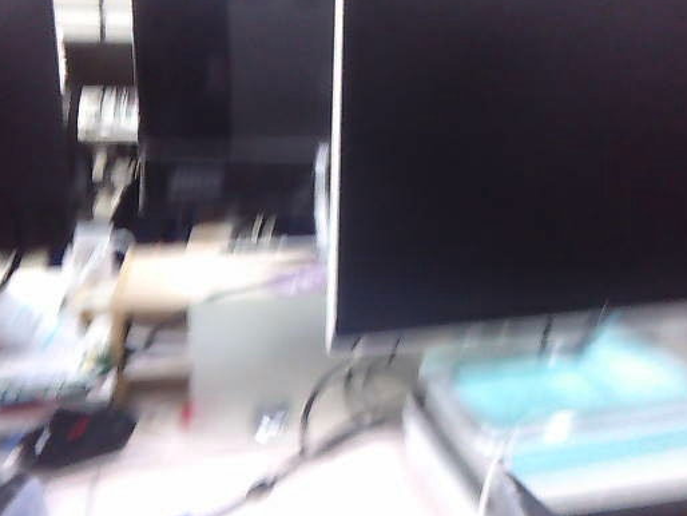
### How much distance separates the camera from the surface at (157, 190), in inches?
30.4in

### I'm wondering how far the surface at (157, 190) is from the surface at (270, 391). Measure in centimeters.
29.6cm

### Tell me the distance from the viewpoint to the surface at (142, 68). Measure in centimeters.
72.4cm

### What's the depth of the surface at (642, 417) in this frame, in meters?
0.562m

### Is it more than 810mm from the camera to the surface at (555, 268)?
no

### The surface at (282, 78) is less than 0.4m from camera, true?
no

